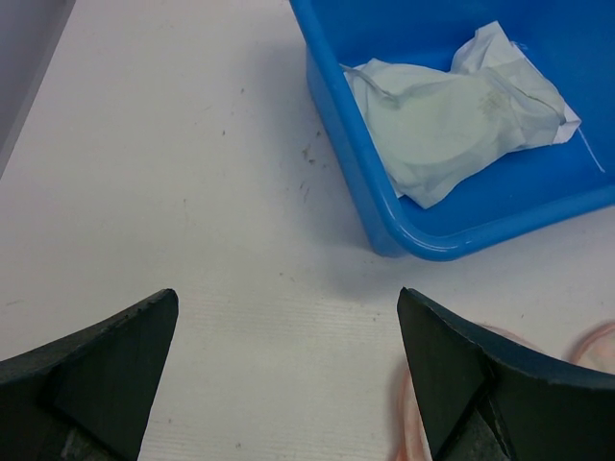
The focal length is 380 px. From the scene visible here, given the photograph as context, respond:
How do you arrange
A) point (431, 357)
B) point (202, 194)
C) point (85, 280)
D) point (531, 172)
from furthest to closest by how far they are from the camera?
1. point (531, 172)
2. point (202, 194)
3. point (85, 280)
4. point (431, 357)

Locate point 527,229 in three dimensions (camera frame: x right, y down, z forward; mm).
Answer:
(162, -3, 283)

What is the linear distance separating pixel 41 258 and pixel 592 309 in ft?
1.857

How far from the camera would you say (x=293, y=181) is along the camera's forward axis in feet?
1.340

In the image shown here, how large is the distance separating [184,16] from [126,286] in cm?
34.4

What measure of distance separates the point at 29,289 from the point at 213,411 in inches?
7.89

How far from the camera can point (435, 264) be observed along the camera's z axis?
398mm

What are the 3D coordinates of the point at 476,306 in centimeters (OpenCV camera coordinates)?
(16.9, 7.6, 38.8)

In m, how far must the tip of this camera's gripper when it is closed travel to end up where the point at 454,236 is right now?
0.169

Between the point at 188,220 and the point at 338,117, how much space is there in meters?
0.183

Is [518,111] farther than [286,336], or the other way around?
[518,111]

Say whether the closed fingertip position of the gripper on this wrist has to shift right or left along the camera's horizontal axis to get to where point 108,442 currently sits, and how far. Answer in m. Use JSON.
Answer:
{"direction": "left", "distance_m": 0.044}

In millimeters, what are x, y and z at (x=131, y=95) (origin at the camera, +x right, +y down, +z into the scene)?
(-205, -155, 417)

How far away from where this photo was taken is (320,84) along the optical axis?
1.233ft

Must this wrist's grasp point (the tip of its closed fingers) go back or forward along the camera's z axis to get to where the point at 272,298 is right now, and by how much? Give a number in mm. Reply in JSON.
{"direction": "forward", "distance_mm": 215}

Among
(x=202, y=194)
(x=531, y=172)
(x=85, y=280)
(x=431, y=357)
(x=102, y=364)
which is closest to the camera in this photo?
(x=102, y=364)

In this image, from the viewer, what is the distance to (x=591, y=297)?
412 mm

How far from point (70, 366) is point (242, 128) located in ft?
1.231

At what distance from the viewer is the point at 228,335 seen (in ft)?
1.135

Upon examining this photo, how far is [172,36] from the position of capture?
453 mm

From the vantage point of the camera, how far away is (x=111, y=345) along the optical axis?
9.6cm

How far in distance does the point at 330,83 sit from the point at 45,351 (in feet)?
0.913

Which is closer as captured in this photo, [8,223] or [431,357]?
[431,357]

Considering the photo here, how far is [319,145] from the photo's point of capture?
0.429 meters

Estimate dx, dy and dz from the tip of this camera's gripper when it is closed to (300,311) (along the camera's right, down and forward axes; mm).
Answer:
(-5, 51, 214)

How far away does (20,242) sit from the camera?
0.348 meters
